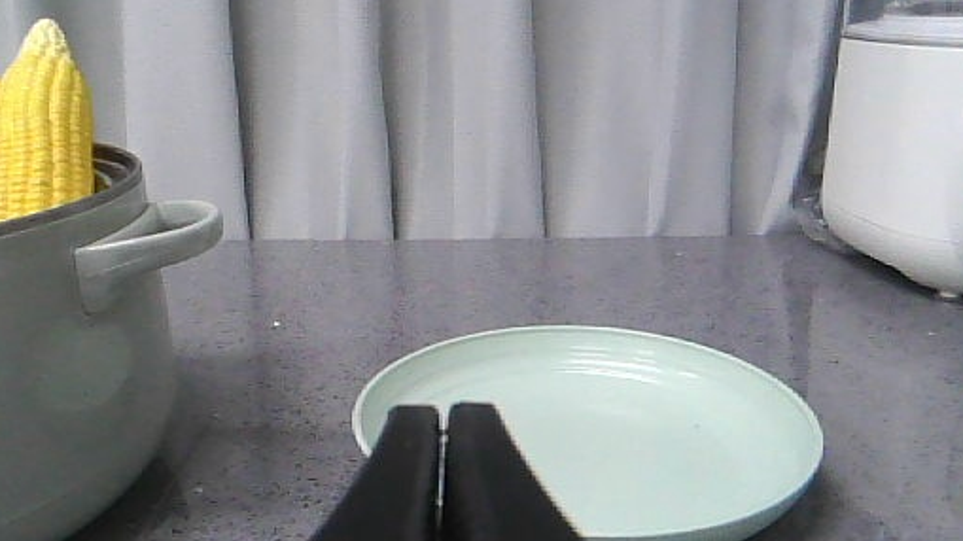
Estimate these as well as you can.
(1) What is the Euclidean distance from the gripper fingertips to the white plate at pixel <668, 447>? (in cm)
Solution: 32.3 centimetres
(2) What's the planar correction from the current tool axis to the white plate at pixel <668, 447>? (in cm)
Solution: right by 10.2 centimetres / down by 16.7 centimetres
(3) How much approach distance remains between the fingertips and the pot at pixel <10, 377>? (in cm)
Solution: 17.6 centimetres
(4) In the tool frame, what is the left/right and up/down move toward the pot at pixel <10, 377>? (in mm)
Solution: left by 142 millimetres / down by 84 millimetres
